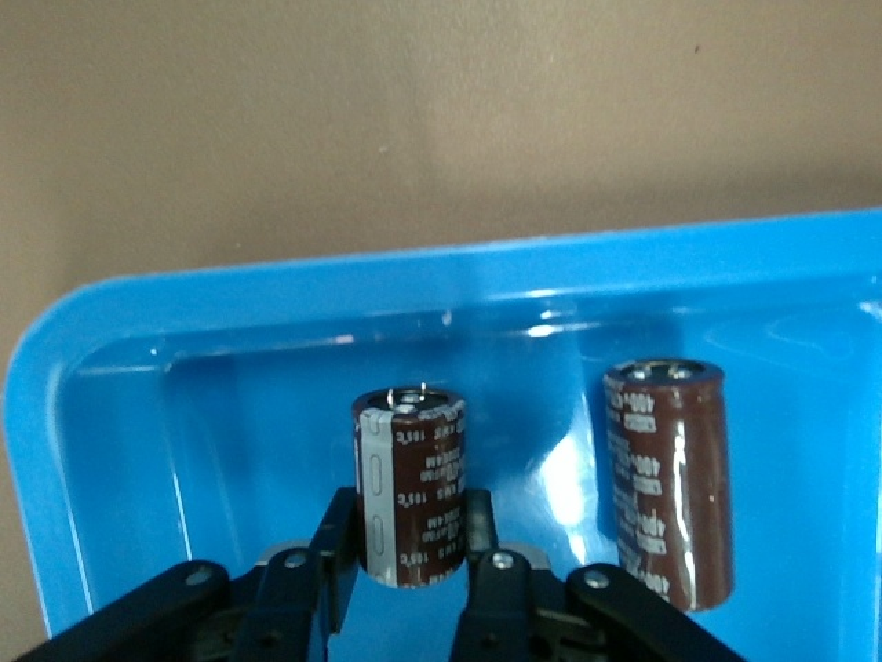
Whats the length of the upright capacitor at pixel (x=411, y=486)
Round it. That's around 0.05 meters.
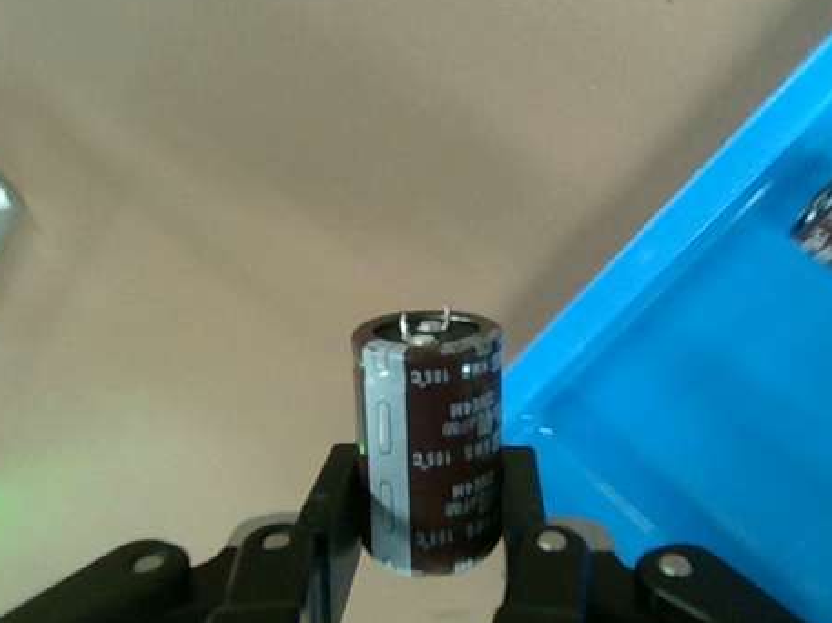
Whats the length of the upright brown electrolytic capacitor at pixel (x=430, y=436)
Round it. That's around 0.05 meters.
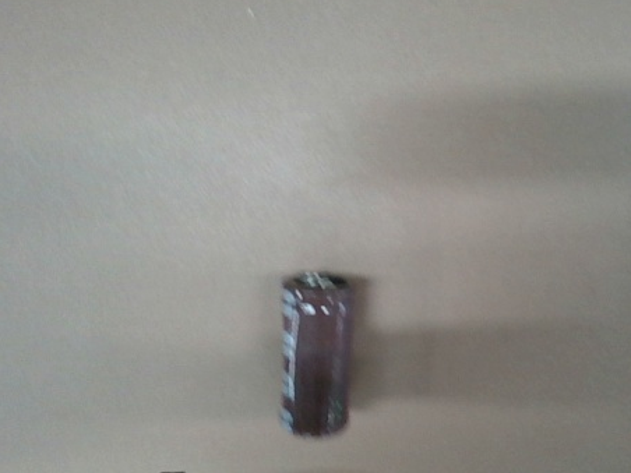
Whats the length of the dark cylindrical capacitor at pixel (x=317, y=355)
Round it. That's around 0.07 meters.
